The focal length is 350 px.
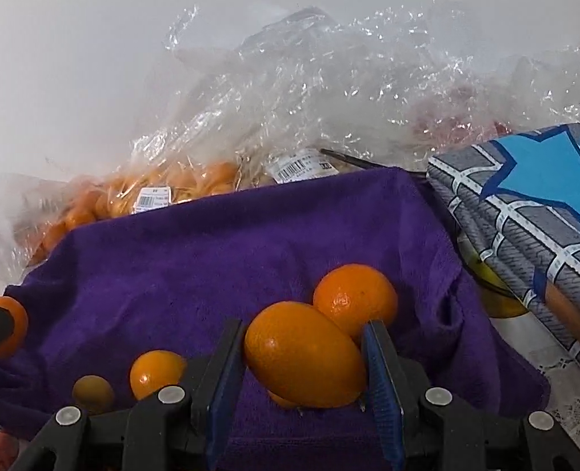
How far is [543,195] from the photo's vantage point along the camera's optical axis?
180 mm

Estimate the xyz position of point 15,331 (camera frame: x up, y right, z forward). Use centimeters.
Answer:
(-5.6, -16.4, 15.6)

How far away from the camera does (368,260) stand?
0.228m

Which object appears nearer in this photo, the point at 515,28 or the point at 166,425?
the point at 166,425

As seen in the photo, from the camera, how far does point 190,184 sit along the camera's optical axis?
33.8 cm

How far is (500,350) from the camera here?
0.145 meters

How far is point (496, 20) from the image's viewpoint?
12.08 inches

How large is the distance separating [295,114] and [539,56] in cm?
31.9

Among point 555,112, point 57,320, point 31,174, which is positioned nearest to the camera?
point 57,320

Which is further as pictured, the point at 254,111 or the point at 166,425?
the point at 254,111

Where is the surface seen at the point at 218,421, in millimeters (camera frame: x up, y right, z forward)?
(-43, -17, 72)

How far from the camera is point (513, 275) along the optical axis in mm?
172

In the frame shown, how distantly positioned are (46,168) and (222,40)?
1.132 feet

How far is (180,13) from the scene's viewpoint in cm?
33.8

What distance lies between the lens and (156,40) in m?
0.355

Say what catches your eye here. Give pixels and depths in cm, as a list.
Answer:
- round mandarin (355, 294): 16.4 cm
- oval orange fruit (306, 354): 9.7 cm
- small orange fruit (157, 371): 15.9 cm

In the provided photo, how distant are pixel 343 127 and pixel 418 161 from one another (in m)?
0.080

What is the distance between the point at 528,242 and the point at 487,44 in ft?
1.016
